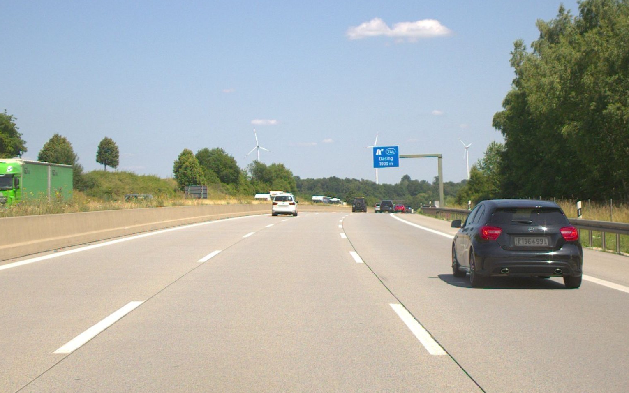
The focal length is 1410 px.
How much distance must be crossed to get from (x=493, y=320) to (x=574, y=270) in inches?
172

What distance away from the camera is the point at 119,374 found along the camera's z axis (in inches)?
458

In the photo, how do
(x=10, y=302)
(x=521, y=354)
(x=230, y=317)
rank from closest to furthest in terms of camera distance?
(x=521, y=354) → (x=230, y=317) → (x=10, y=302)

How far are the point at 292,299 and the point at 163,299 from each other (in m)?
1.81

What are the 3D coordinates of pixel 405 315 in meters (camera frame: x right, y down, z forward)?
(1.12, 1.46, 17.43)

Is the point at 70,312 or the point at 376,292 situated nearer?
the point at 70,312

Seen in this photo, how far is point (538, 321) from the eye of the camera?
1692 centimetres

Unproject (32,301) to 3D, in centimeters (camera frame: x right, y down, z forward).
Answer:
(-381, 141, 1903)

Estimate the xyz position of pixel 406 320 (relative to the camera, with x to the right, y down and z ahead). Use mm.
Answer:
(1098, 1466, 16743)

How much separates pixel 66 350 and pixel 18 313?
13.0 ft

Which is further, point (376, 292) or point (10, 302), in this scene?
point (376, 292)

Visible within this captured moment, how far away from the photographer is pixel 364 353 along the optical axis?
524 inches

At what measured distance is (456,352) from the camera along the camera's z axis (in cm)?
1358

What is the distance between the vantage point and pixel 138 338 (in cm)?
1436

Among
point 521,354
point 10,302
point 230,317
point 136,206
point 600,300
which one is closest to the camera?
point 521,354

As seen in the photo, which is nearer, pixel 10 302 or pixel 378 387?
pixel 378 387

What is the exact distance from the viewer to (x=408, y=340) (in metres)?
14.4

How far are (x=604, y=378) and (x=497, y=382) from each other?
3.23 ft

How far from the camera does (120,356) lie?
1285 cm

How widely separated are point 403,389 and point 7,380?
3.15m

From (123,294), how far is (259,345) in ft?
21.0

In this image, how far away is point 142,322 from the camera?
52.9 feet

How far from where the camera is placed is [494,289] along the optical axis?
21180 mm
